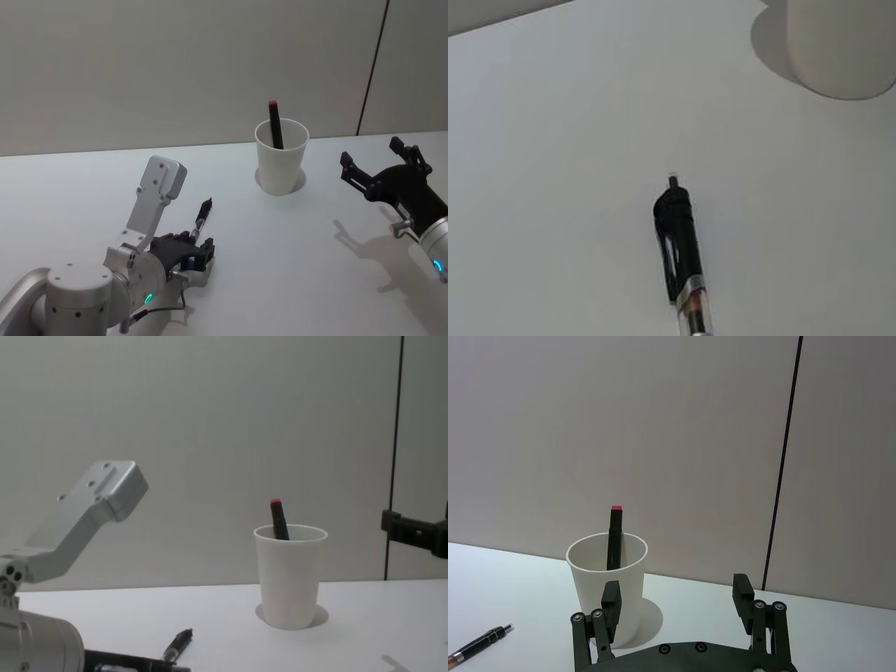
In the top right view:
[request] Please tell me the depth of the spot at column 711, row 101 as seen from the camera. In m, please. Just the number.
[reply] 0.26
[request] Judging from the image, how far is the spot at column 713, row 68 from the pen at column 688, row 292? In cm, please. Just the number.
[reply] 13
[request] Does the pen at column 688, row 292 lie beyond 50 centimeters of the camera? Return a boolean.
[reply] false
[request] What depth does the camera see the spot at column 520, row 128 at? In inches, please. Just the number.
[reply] 10
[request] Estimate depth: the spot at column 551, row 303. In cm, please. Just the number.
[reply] 19
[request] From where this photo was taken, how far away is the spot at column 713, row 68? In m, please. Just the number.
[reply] 0.27
